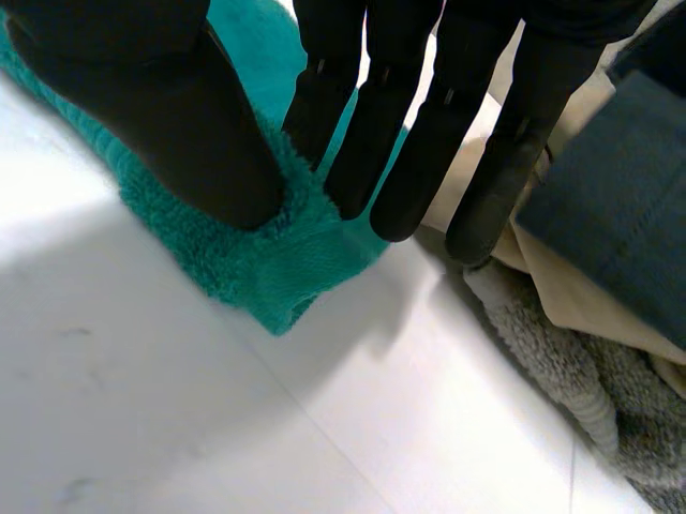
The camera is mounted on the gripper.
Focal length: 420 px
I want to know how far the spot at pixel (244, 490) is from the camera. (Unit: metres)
0.103 m
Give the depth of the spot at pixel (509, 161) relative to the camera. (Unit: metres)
0.119 m
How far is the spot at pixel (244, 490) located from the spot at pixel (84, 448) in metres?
0.038 m
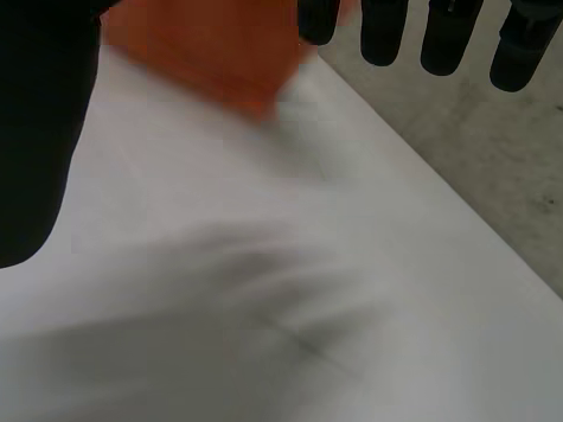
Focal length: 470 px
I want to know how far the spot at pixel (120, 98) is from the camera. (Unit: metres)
0.290 m
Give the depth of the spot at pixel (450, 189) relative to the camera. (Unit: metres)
0.662 m
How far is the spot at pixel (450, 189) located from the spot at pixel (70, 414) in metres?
0.614 m
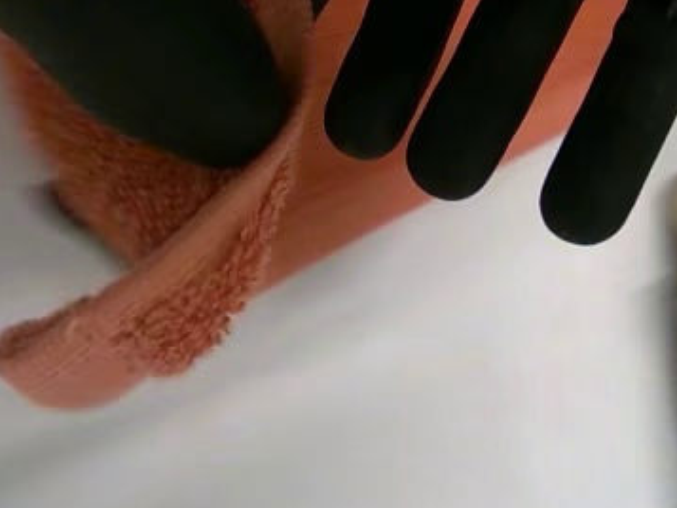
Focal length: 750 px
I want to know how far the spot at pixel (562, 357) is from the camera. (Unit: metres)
0.285 m
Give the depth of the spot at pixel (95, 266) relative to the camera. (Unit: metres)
0.187 m
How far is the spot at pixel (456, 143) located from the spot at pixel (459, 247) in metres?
0.115 m
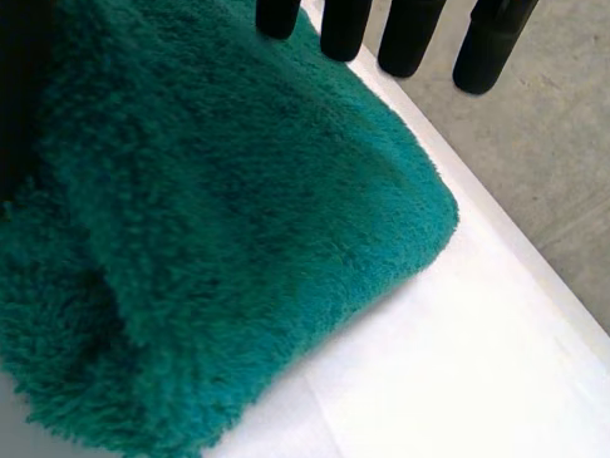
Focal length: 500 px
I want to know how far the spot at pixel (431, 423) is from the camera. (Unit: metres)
0.178 m
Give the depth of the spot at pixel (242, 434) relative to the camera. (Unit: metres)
0.122 m
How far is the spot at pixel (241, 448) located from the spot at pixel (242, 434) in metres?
0.003 m
